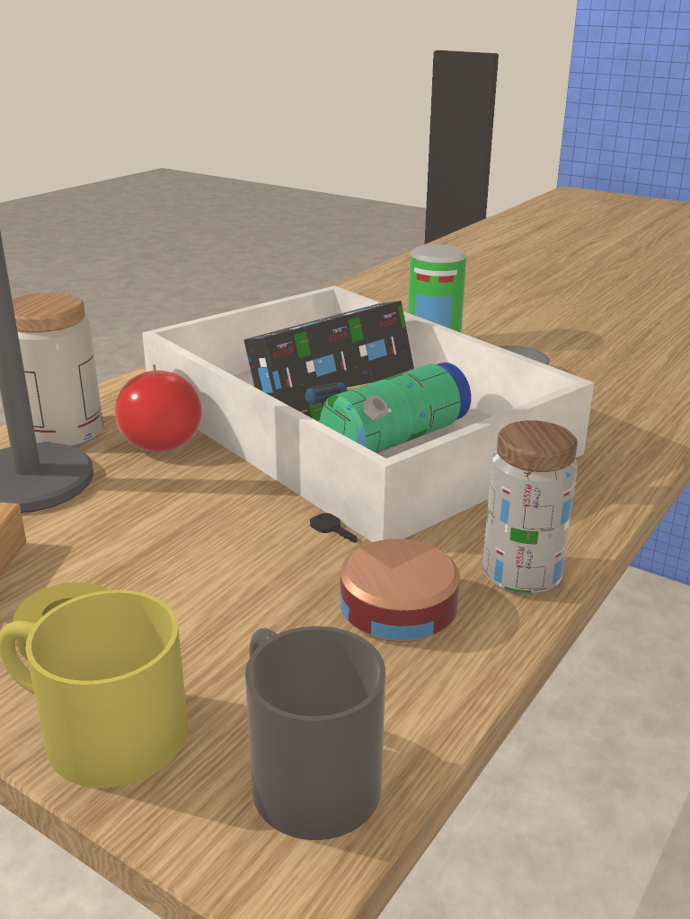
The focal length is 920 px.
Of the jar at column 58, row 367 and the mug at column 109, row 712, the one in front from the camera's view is the mug.
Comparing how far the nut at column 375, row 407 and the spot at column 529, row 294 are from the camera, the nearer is the nut at column 375, row 407.
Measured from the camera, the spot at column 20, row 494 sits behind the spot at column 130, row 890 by 296 mm.
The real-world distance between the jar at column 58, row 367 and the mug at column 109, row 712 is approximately 434 mm.
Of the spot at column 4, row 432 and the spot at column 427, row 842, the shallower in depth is the spot at column 427, row 842.
